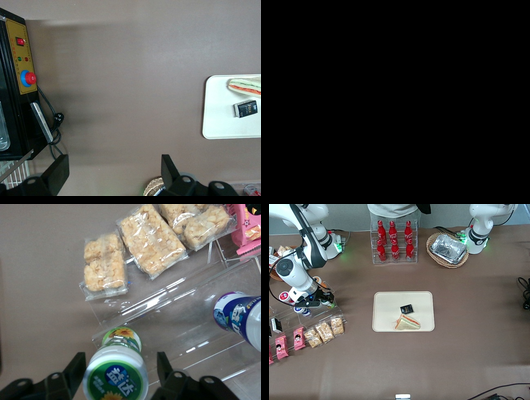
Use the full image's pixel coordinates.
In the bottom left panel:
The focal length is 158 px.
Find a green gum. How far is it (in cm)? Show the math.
Position in the image: (117, 367)
Edges: (89, 363), (144, 363)
Span in the image = 144 - 89 = 55 px
Real span ≈ 4.6 cm
Distance from the camera = focal length * real span / span in the image = 158 * 4.6 / 55 = 13.2 cm
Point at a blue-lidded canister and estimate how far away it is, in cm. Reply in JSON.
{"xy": [239, 319], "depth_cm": 15.0}
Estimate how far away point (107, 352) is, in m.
0.129
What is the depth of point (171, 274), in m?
0.283
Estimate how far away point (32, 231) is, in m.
0.282
